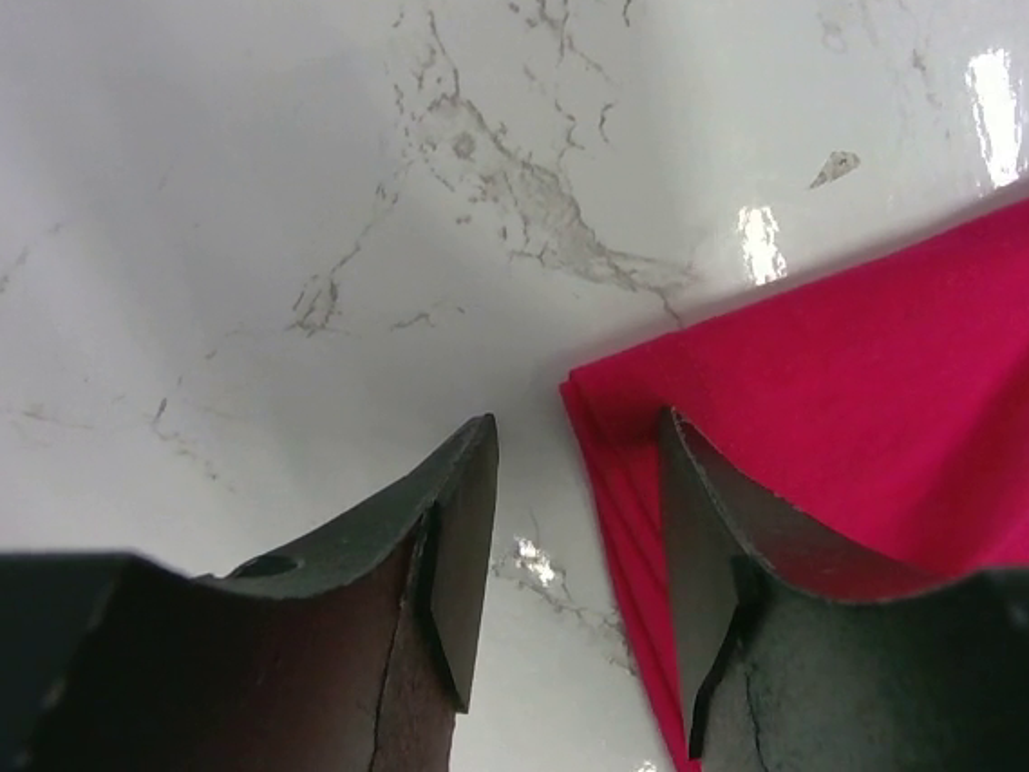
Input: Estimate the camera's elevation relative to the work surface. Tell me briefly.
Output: It's 14.3 cm up.
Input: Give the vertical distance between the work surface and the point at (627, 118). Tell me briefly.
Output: Its height is 0.0 cm.
